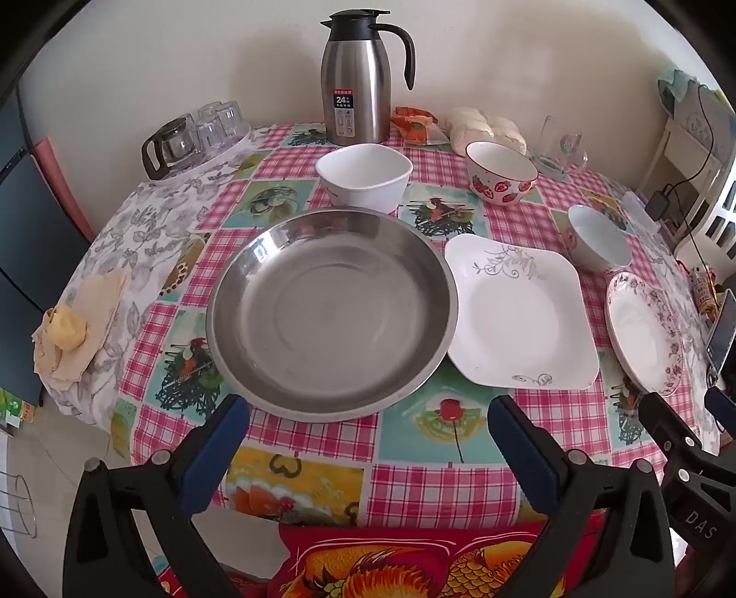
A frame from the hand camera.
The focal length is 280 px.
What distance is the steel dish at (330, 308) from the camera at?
28.2cm.
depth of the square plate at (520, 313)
26.9cm.
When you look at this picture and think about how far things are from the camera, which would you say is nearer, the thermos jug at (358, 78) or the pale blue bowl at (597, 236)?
The pale blue bowl.
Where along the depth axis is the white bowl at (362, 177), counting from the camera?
37.5cm.
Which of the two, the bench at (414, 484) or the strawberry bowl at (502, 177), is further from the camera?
The strawberry bowl.
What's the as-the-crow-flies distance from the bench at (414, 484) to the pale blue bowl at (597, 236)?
40.9cm.
